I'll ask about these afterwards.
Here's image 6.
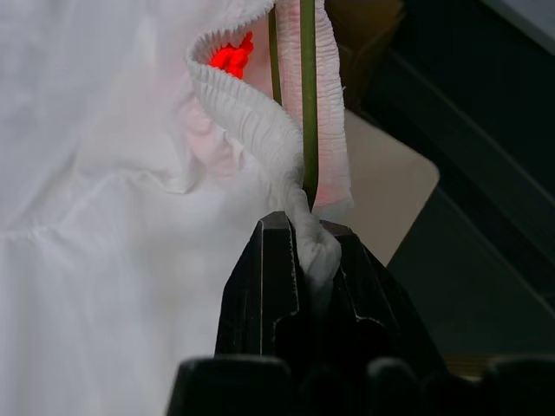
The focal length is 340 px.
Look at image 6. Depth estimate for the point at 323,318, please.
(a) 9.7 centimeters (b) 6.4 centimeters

(b) 6.4 centimeters

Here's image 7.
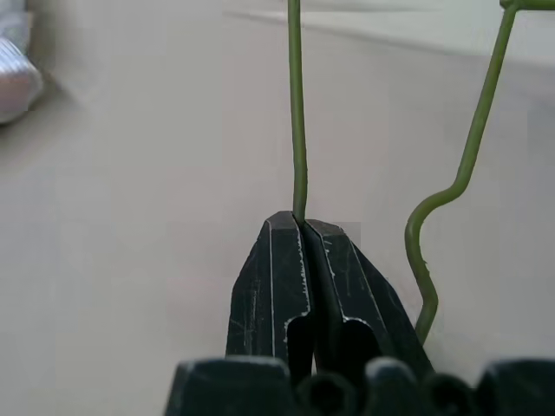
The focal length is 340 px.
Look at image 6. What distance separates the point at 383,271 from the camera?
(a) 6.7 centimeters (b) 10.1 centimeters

(a) 6.7 centimeters

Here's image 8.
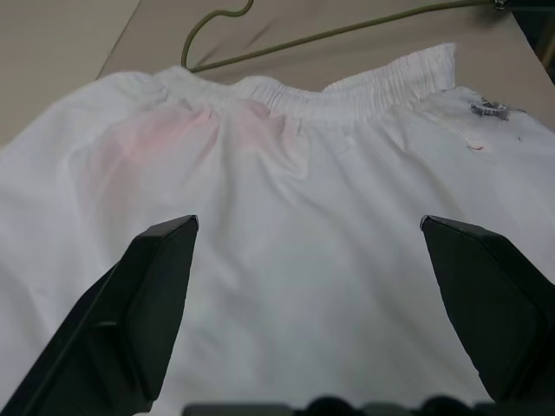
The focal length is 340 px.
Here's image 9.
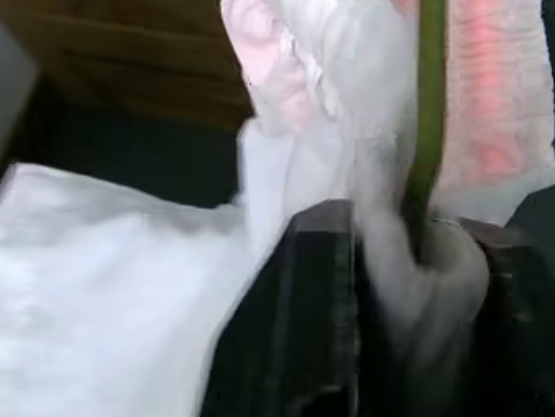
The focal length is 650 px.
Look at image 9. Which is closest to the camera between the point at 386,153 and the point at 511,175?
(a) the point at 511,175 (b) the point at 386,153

(b) the point at 386,153

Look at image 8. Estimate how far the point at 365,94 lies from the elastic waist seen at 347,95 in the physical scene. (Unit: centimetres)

1.3 centimeters

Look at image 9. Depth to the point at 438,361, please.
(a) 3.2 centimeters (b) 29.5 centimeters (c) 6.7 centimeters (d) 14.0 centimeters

(c) 6.7 centimeters

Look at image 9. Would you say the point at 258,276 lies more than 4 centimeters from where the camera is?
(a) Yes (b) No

(a) Yes

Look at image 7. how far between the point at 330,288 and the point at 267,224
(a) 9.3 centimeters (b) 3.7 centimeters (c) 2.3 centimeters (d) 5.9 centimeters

(c) 2.3 centimeters

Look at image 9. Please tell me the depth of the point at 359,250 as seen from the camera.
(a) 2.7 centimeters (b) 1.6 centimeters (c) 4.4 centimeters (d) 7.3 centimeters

(d) 7.3 centimeters

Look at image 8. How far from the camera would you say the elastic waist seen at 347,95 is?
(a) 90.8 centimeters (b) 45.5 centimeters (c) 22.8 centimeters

(c) 22.8 centimeters

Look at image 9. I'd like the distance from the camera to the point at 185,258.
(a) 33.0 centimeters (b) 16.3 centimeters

(a) 33.0 centimeters

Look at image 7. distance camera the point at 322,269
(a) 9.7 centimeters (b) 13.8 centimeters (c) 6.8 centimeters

(c) 6.8 centimeters

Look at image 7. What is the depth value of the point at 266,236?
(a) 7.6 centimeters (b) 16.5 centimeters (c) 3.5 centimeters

(a) 7.6 centimeters

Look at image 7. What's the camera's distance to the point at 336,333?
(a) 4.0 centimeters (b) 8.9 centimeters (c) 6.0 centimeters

(c) 6.0 centimeters

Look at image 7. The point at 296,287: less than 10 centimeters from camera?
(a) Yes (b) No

(a) Yes

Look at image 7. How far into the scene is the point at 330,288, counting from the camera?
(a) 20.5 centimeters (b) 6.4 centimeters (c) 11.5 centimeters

(b) 6.4 centimeters

